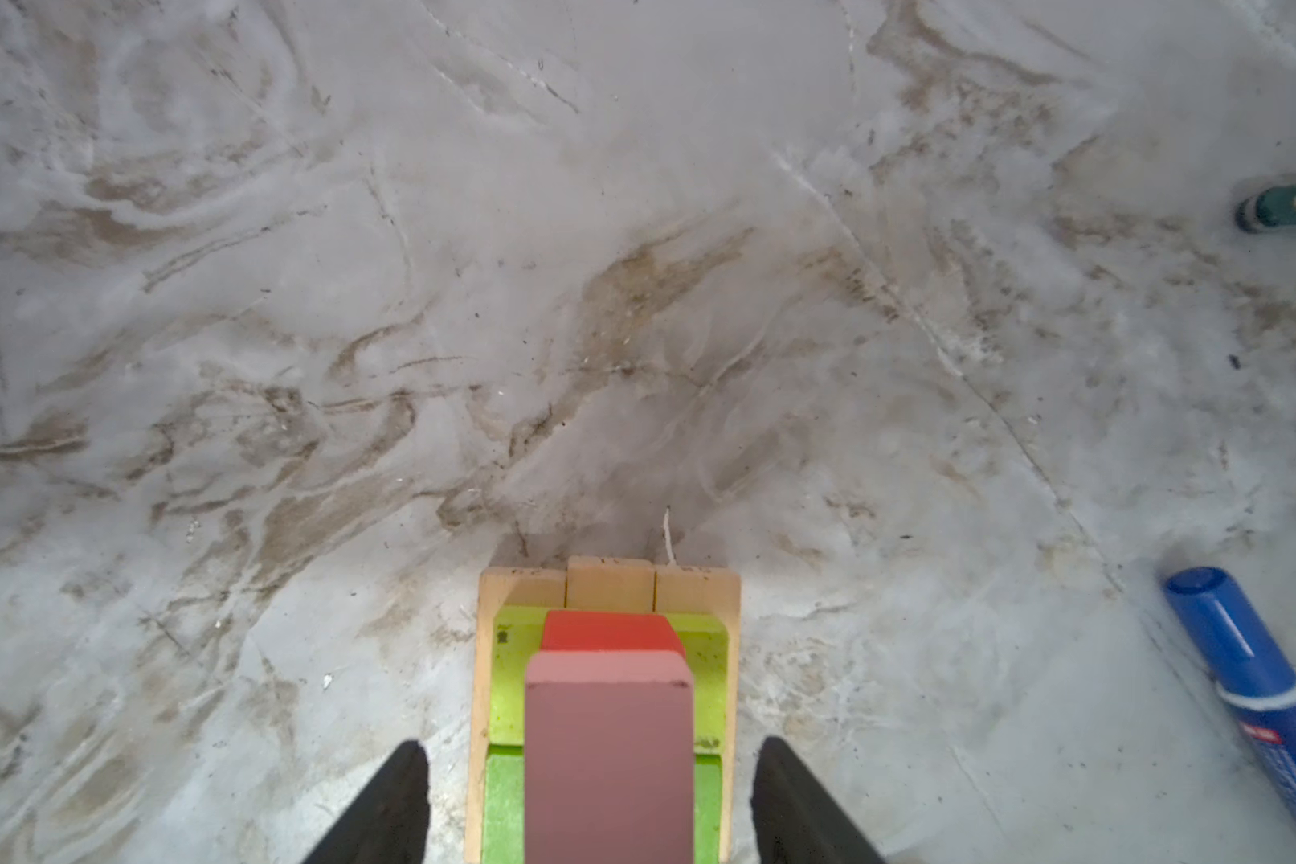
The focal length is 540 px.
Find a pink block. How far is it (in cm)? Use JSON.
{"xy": [607, 703], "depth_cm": 9.1}
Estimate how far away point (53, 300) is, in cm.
16.5
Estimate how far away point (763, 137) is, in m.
0.170
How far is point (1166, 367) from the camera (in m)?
0.171
